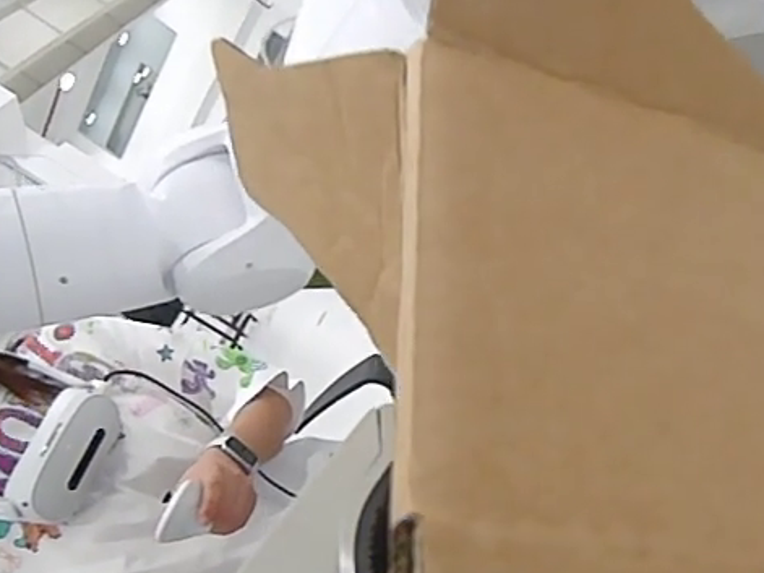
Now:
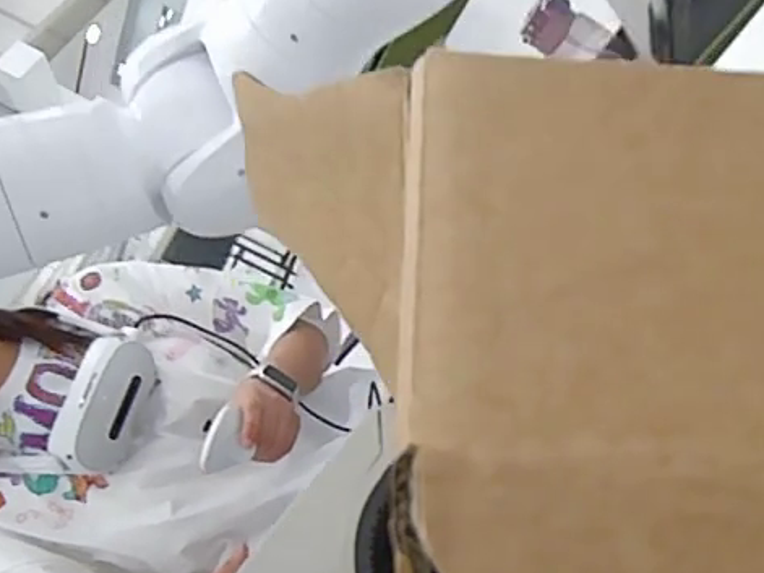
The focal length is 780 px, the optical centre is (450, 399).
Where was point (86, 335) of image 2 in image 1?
[54, 384]
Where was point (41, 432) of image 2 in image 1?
out of view
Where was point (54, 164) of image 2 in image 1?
[79, 233]
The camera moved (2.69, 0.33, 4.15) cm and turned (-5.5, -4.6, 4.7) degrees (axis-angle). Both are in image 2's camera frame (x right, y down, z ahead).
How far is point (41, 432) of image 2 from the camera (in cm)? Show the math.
Same point in image 1: out of view, so can't triangulate
Depth ≈ 82.4 cm
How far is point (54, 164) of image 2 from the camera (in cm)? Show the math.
Same point in image 1: (79, 233)
Lens distortion: small
Without the rotation = (79, 233) rotated by (5.5, 4.6, -4.7) degrees = (131, 189)
Shift in x = 131 − 54 = 77 px
Pixels from centre = 131 − 450 = -319 px
Depth = (focal length × move right − pixels from centre × move ahead) / shift = (780 × 2.69 − (-319) × 4.15) / 77 = (2098.2 − (-1323.85)) / 77 = 3422.05 / 77 = 44.4 cm
